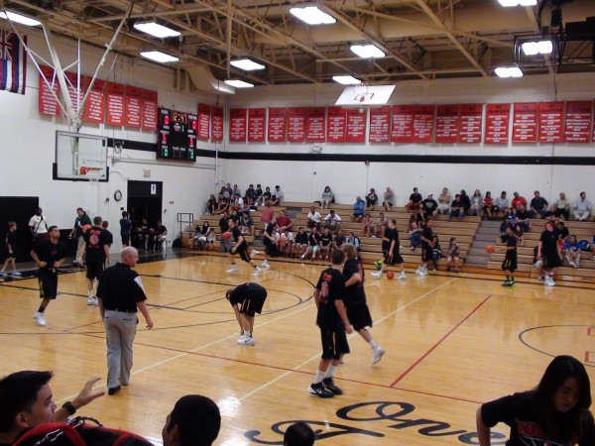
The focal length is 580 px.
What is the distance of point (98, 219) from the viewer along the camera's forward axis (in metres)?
12.0

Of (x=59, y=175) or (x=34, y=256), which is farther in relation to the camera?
(x=59, y=175)

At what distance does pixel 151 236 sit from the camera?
24.1 m

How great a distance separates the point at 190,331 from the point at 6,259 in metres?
10.4

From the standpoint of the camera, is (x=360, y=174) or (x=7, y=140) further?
(x=360, y=174)

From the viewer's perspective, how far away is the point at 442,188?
25.0 metres

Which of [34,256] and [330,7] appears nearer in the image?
[34,256]

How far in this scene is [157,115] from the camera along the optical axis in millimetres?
24844

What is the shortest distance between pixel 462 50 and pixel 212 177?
536 inches

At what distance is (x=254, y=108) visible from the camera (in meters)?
28.6

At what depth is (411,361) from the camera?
8.79m

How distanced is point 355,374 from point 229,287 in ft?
25.0

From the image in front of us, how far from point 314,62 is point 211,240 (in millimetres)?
9311

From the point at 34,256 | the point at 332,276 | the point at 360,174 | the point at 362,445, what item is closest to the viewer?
the point at 362,445

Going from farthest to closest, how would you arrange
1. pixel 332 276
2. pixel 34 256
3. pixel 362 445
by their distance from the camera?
pixel 34 256
pixel 332 276
pixel 362 445

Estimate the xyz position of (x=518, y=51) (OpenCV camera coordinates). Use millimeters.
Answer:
(5370, -4187, 14164)

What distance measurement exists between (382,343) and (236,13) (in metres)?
11.5

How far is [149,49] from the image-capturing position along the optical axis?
21578mm

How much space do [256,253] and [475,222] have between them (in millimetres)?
8840

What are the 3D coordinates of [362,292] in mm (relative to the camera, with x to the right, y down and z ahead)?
(949, 1021, 8500)

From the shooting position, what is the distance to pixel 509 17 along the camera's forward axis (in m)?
17.3

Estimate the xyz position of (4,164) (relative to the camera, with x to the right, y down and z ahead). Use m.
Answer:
(-9.44, -1.90, 18.75)

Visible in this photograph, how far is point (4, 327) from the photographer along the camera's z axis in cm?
1011
